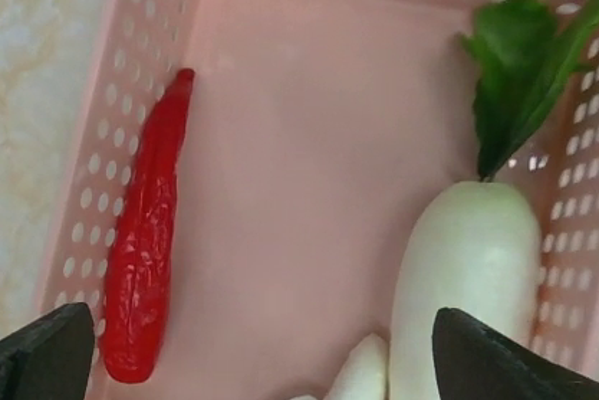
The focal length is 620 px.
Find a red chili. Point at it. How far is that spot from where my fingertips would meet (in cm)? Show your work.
Where the fingertips would meet: at (257, 325), depth: about 14.9 cm
Red chili: at (134, 284), depth: about 28.9 cm
Forward = object depth - fingertip depth = 28.9 - 14.9 = 14.0 cm
Right of the fingertips: about -5.7 cm
Down from the fingertips: about -0.1 cm
Straight-line distance = sqrt(forward^2 + right^2 + down^2) = sqrt(14.0^2 + (-5.7)^2 + (-0.1)^2) = 15.1 cm
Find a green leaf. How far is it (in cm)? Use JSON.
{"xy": [527, 56], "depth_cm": 27.3}
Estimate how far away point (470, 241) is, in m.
0.250
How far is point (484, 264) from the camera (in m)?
0.247
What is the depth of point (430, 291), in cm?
25.4
